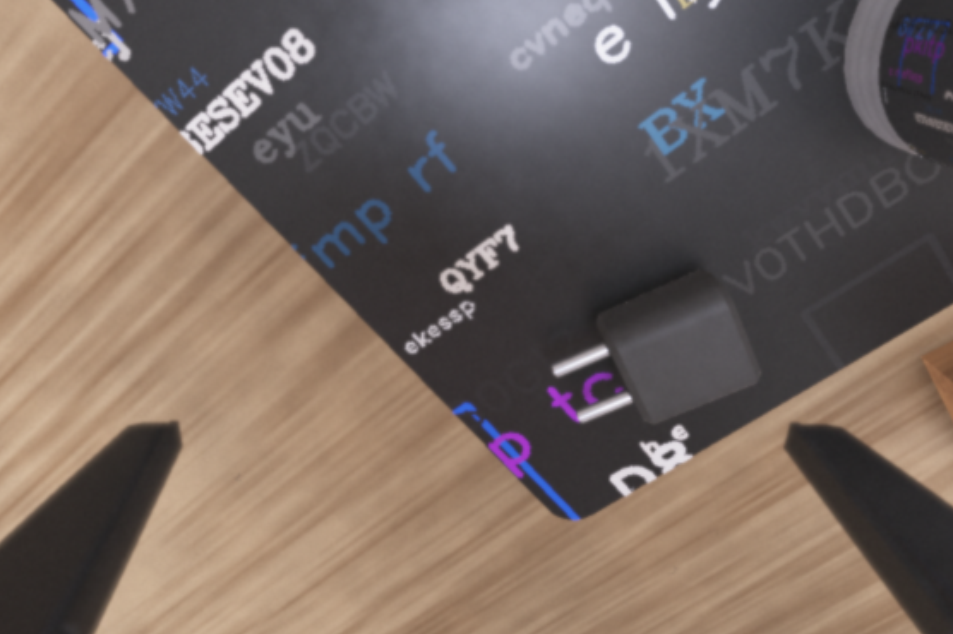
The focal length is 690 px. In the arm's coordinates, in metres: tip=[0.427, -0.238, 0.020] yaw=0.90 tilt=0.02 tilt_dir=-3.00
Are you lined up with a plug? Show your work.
Plug: pixel (671, 350)
Going straight down, the gripper lands at: (453, 196)
Offset right in the image ~ 0.062 m
Offset up in the image ~ -0.038 m
Image right, in the arm's axes = (cos(yaw), sin(yaw)) = (cos(0.90), sin(0.90)) = (0.622, 0.783)
Image up, in the arm's axes = (-sin(yaw), cos(yaw)) = (-0.783, 0.622)
Move = offset right * image right + offset up * image up = 0.062 * (0.622, 0.783) + (-0.038) * (-0.783, 0.622) = (0.068, 0.025) m
Goal = tip + move = (0.427, -0.238) + (0.068, 0.025) = (0.495, -0.213) m
Length of the move = sqrt(0.068**2 + 0.025**2) = 0.072 m
Lined up (within 0.02 m)? 0.072 >= 0.02, so no
